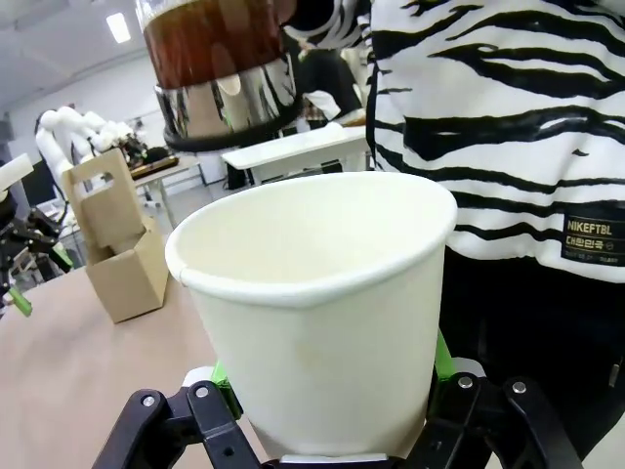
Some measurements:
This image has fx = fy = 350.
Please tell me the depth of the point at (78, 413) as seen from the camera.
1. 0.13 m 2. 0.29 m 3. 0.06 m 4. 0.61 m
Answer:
2
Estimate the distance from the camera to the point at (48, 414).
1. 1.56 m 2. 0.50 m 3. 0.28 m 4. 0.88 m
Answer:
3
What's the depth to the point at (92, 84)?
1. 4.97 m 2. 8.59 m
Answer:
1
